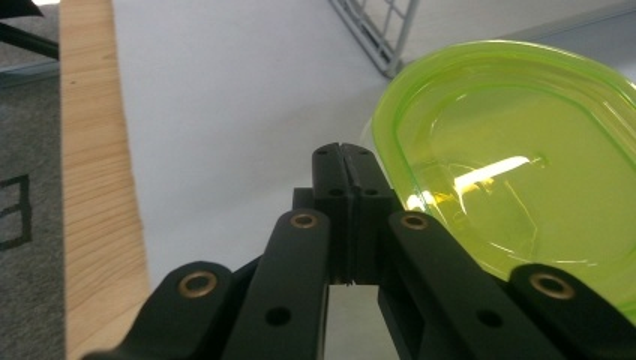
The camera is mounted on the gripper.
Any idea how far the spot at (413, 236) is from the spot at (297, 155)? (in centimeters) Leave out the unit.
9.9
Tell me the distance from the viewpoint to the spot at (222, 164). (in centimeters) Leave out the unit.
15.7
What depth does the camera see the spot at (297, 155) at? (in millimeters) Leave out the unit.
162
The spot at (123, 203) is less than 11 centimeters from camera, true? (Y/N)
N
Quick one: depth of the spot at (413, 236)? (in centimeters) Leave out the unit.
7.2
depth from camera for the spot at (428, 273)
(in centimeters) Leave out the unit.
6.0
